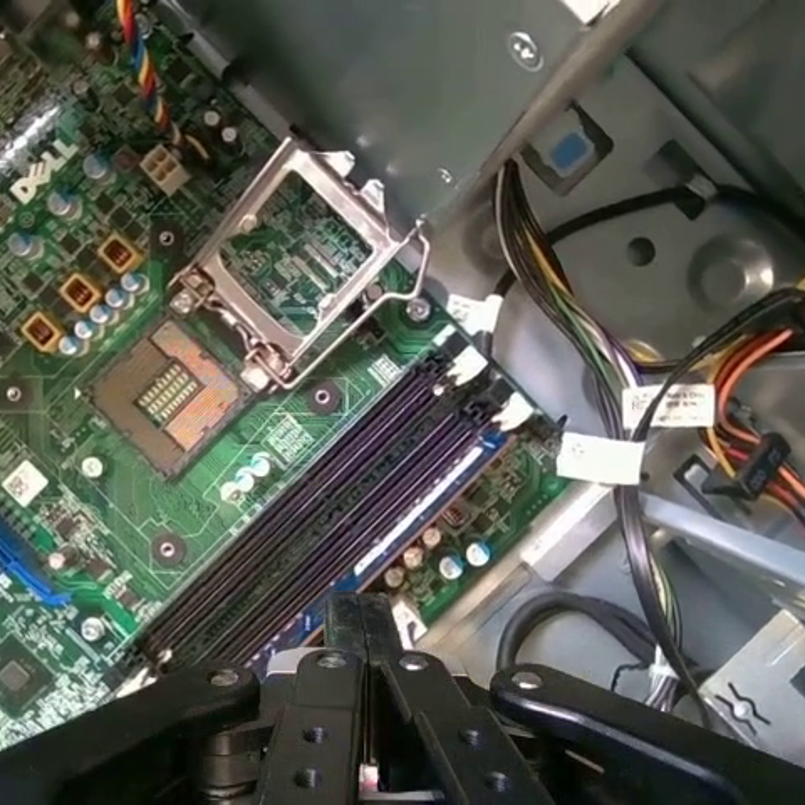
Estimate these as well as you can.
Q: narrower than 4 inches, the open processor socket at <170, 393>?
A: yes
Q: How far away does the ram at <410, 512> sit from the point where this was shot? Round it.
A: 8 inches
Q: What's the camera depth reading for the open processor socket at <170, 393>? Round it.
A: 9 inches
